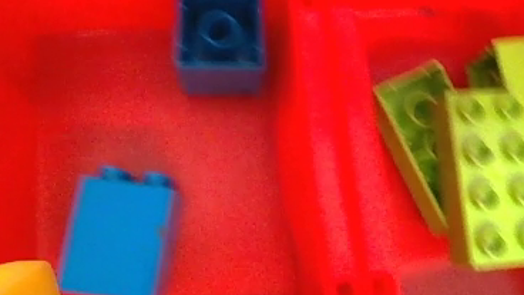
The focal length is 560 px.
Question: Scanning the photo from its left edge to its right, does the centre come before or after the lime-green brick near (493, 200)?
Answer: before

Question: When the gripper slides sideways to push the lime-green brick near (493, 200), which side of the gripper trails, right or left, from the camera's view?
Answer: left

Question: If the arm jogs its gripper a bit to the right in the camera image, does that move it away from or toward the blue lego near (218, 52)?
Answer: away from

